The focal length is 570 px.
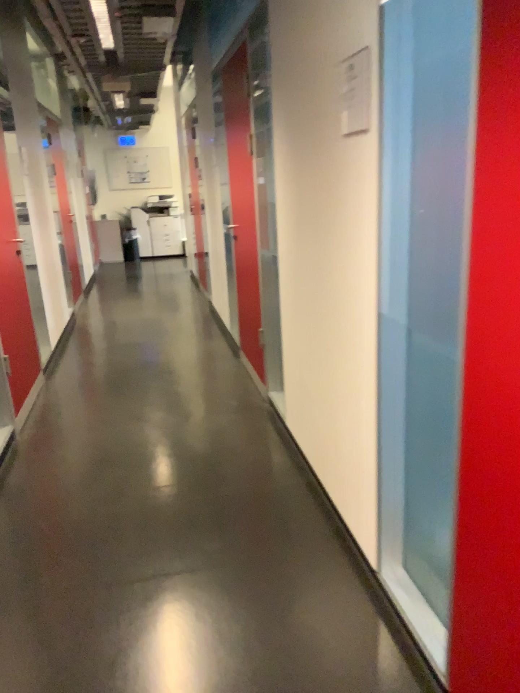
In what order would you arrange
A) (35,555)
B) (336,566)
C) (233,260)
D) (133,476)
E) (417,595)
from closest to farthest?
1. (417,595)
2. (336,566)
3. (35,555)
4. (133,476)
5. (233,260)

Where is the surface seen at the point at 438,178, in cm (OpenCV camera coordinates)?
(44, -40, 141)

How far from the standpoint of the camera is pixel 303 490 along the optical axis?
2.61 meters

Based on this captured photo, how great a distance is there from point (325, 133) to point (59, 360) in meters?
3.41

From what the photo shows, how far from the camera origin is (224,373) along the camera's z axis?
422 cm

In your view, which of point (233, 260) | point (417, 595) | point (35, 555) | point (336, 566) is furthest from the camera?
point (233, 260)

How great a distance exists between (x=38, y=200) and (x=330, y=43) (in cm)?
350

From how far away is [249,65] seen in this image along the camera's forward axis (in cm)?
314

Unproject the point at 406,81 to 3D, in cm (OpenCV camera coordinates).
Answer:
(40, -70, 154)

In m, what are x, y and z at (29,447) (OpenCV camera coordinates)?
(-1.29, 0.61, 3.20)

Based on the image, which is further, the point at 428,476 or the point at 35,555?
the point at 35,555

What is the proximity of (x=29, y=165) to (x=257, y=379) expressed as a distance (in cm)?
248

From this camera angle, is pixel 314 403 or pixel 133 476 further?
pixel 133 476

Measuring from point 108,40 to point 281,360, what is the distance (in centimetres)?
242

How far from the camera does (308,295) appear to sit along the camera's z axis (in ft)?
7.74

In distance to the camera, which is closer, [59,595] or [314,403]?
[59,595]

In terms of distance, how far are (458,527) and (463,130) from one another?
89 cm

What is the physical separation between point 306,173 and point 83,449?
1.92 metres

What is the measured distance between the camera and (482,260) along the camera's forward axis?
111cm

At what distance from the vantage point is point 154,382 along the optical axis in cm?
412

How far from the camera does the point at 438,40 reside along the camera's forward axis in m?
1.35

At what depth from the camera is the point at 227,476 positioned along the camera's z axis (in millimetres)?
2756

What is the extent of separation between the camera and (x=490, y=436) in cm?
116
